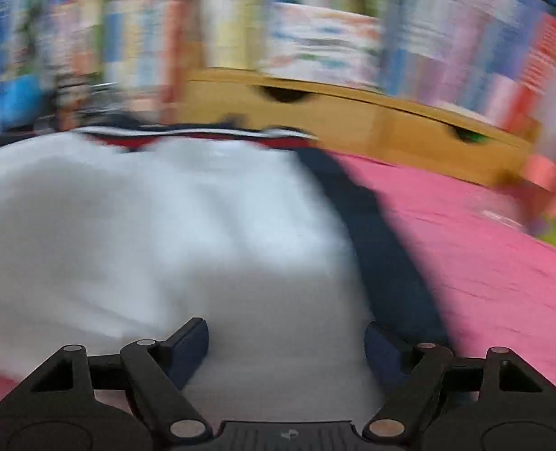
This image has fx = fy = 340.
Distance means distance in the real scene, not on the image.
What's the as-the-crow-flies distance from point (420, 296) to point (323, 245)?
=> 5.9 centimetres
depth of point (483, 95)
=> 38.3 centimetres
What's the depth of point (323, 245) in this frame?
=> 18.2 centimetres
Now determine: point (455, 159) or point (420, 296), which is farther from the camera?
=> point (455, 159)
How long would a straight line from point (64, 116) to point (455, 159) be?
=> 54.1 centimetres
